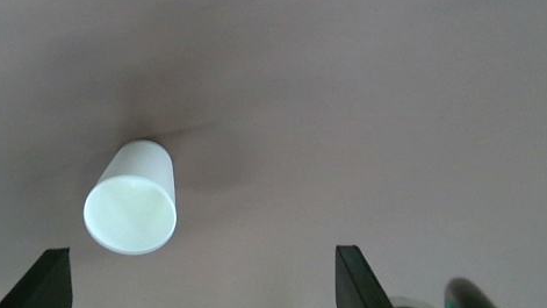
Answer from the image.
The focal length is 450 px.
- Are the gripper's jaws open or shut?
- Open
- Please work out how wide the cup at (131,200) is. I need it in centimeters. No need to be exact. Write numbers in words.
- Seven centimetres.
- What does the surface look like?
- Plain, smooth and grey
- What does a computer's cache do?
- It keeps frequently used data close at hand so it can be accessed faster.
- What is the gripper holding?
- The gripper isn't holding anything.
